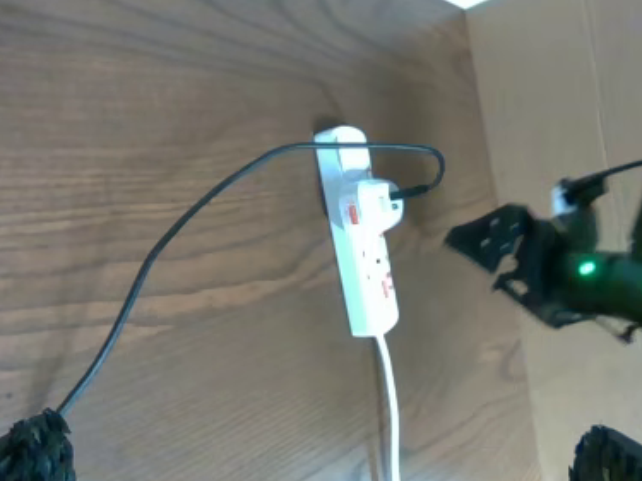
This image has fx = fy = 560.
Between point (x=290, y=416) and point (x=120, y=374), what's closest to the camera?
Comparing point (x=290, y=416) and point (x=120, y=374), the smaller distance from the camera belongs to point (x=120, y=374).
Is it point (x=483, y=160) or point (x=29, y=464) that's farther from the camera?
Looking at point (x=483, y=160) and point (x=29, y=464), the one further back is point (x=483, y=160).
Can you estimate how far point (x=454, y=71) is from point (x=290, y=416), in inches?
The Euclidean distance from point (x=290, y=416) to point (x=454, y=71) measures 22.8 in.
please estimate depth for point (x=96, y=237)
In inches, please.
The image puts point (x=96, y=237) at a depth of 14.1 in.
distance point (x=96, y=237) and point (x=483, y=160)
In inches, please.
Point (x=96, y=237) and point (x=483, y=160) are 25.9 in apart.
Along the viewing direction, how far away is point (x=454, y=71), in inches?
Point (x=454, y=71) lies at roughly 32.4 in from the camera.
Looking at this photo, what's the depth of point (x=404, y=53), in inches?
Point (x=404, y=53) lies at roughly 28.0 in from the camera.
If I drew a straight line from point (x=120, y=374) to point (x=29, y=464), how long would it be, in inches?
Measured point to point, point (x=120, y=374) and point (x=29, y=464) are 11.4 in apart.
